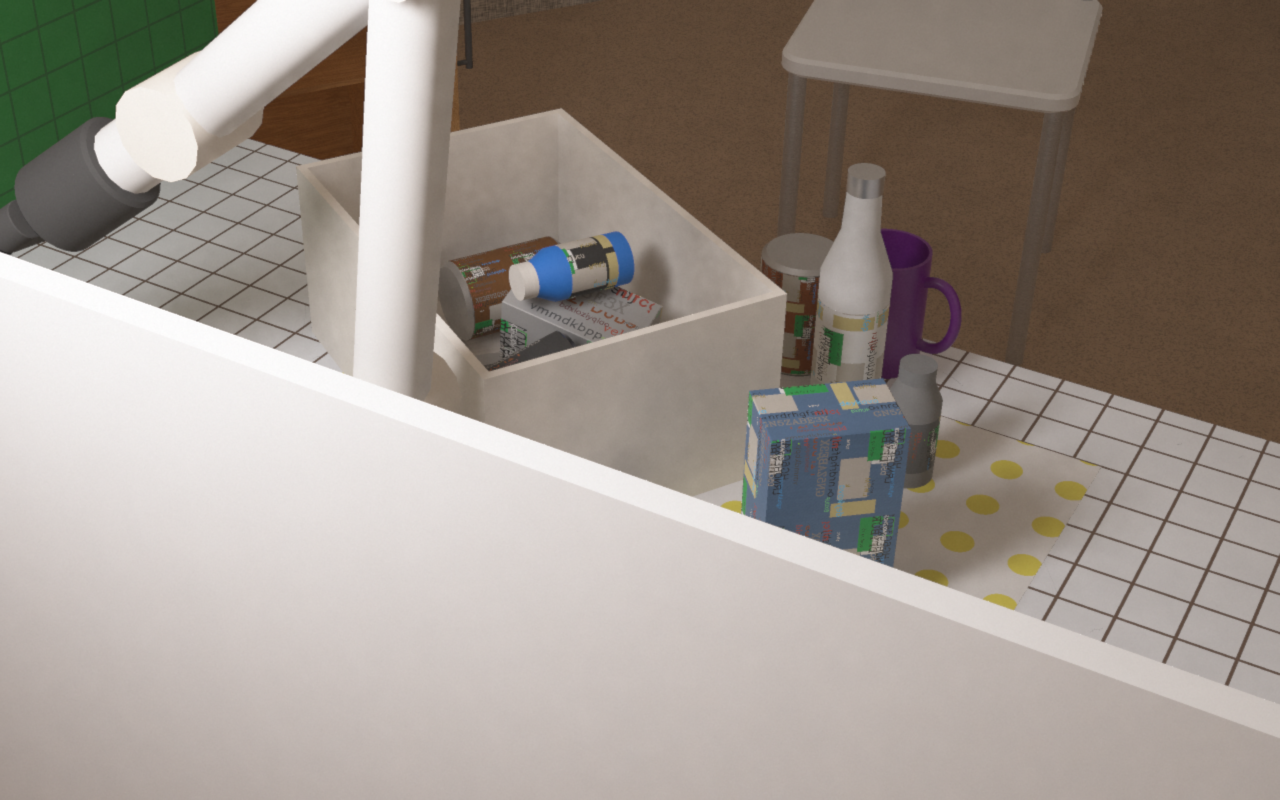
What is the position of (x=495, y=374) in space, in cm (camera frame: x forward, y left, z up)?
(127.7, 10.4, 1.8)

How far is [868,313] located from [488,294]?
347mm

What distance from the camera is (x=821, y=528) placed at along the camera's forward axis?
4.192 ft

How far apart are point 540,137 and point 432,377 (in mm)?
470

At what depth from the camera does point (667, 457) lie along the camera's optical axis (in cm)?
140.5

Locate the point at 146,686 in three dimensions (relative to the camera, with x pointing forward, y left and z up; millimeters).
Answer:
(1144, 318, -185)

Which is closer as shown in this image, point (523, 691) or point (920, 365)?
point (523, 691)

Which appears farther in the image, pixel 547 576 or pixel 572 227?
pixel 572 227

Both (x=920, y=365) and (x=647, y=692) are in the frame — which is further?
(x=920, y=365)

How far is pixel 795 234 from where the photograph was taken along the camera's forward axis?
1.58 m

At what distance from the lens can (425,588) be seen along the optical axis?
95.2cm

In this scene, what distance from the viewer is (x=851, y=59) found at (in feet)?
8.59

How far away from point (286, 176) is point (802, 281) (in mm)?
648

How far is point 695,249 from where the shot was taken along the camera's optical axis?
4.843ft

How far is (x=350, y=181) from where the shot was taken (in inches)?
61.75

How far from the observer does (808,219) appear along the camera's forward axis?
10.405 feet

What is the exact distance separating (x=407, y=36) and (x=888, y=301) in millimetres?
565

